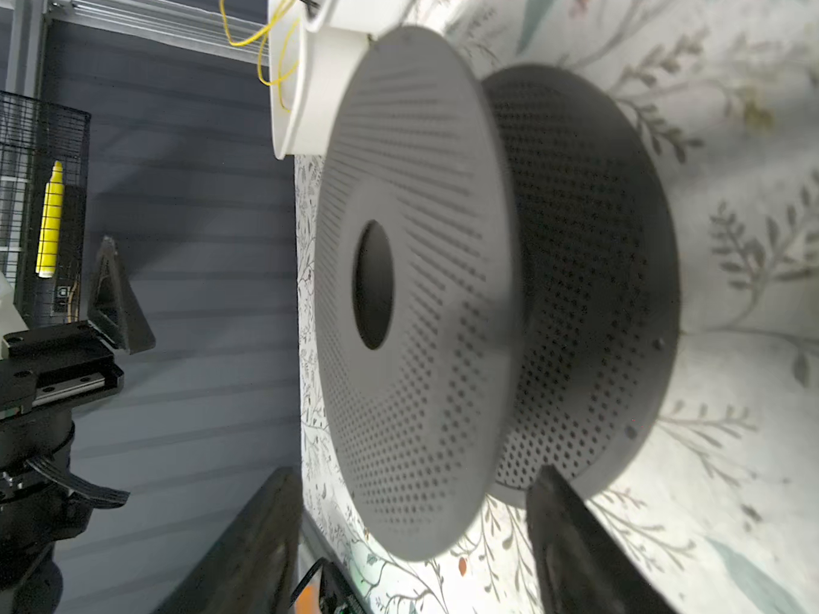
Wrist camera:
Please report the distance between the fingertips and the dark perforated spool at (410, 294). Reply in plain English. The Euclidean distance from the gripper fingertips to the dark perforated spool at (410, 294) is 6 cm.
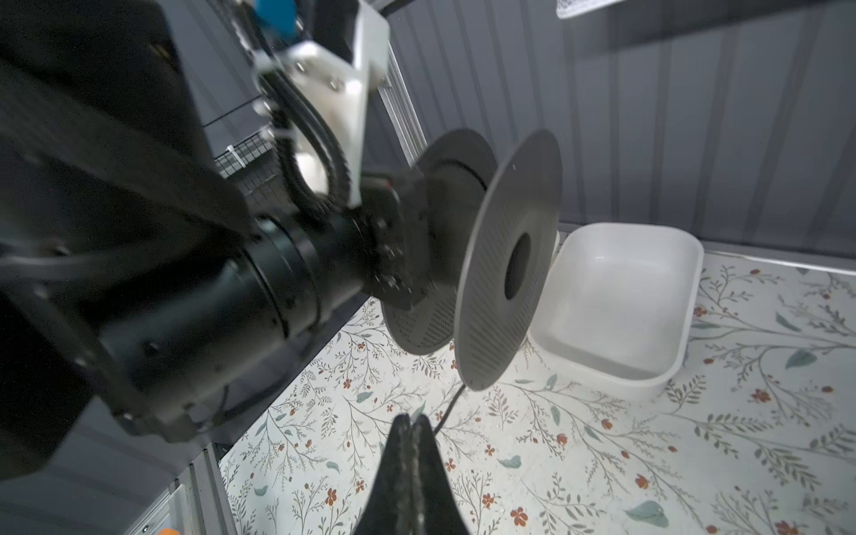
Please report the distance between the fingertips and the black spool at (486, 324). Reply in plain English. The Euclidean distance from the gripper fingertips to the black spool at (486, 324) is 14 cm.
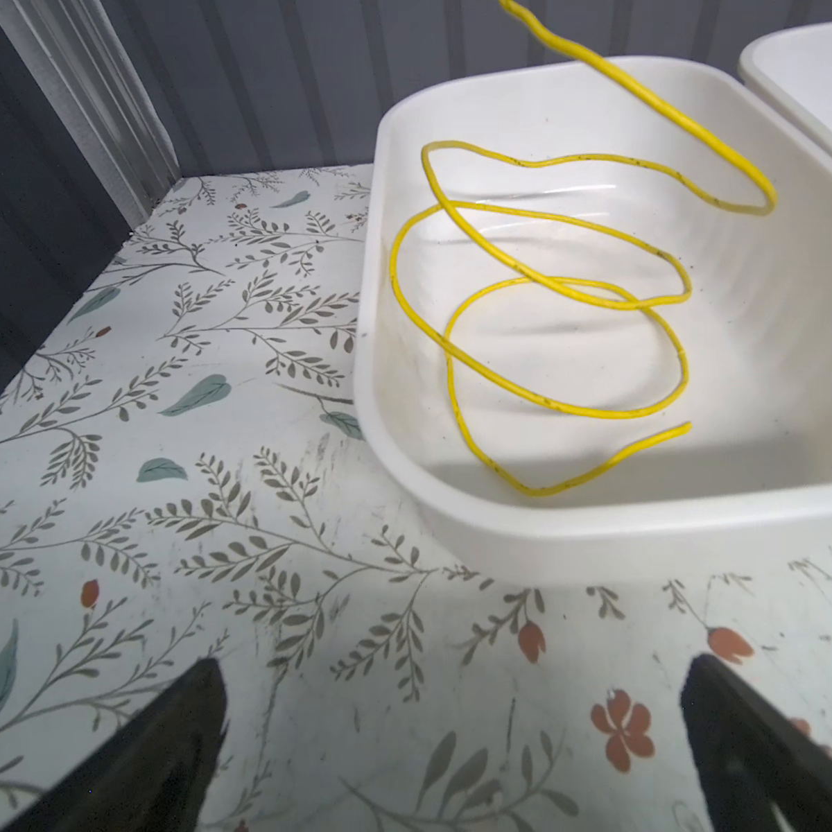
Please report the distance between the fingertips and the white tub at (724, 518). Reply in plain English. The Euclidean distance from the gripper fingertips to the white tub at (724, 518) is 6 cm.
